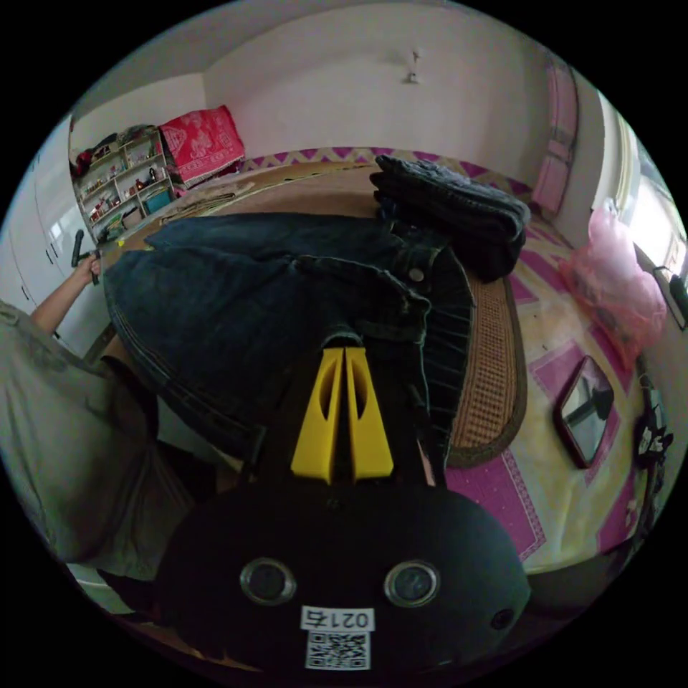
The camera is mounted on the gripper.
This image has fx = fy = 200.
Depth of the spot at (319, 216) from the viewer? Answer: approximately 459mm
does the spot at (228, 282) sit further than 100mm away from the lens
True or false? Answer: true
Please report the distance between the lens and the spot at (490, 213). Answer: approximately 259mm
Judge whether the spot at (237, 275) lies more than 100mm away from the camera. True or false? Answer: true
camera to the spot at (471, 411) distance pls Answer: approximately 179mm
